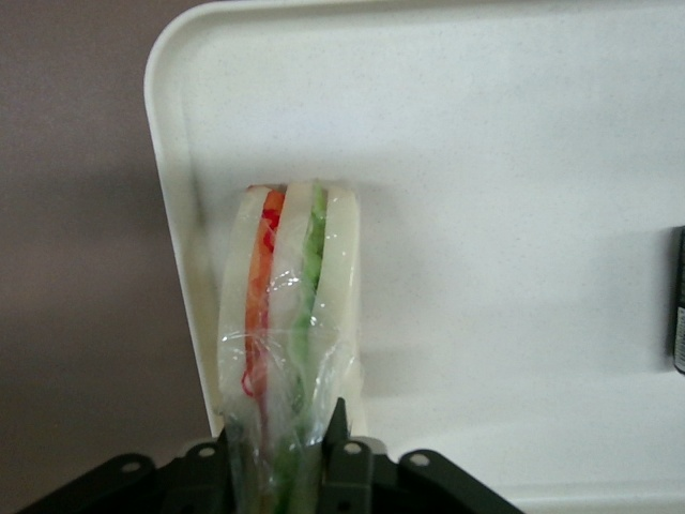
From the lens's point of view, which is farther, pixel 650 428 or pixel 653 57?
pixel 650 428

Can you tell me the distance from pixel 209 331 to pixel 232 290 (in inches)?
2.94

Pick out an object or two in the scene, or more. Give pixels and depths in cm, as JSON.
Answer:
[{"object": "wrapped sandwich", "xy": [287, 311], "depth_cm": 13.4}]

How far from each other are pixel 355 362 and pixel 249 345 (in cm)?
5.9

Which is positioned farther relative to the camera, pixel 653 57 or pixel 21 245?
pixel 21 245

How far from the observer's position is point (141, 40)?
16.9 cm

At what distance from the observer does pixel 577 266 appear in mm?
195

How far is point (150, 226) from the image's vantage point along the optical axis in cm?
19.3

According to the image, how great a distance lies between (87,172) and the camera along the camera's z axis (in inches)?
7.31

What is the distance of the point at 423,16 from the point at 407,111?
36 millimetres

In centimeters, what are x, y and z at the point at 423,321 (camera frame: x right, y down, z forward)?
(3.8, 2.9, 20.4)

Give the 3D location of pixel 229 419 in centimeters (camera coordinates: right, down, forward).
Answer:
(-3.5, 4.8, 12.6)

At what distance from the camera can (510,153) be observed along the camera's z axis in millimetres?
180

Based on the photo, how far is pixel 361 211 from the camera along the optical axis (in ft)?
0.618

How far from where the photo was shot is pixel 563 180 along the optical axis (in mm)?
183

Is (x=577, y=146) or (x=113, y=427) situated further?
(x=113, y=427)

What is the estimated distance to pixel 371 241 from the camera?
7.57 inches

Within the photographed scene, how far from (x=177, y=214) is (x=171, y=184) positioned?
0.013 meters
